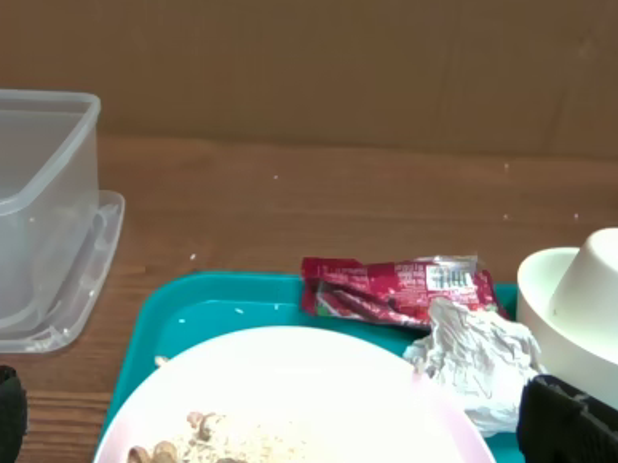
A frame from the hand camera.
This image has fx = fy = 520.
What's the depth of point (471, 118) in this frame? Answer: Roughly 614 millimeters.
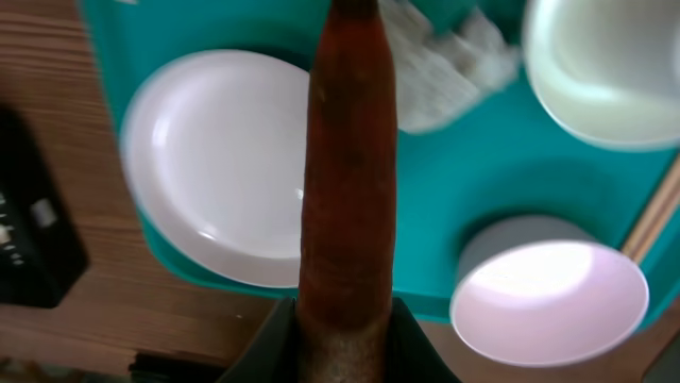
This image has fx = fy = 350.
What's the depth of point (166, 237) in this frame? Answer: Roughly 278 millimeters.
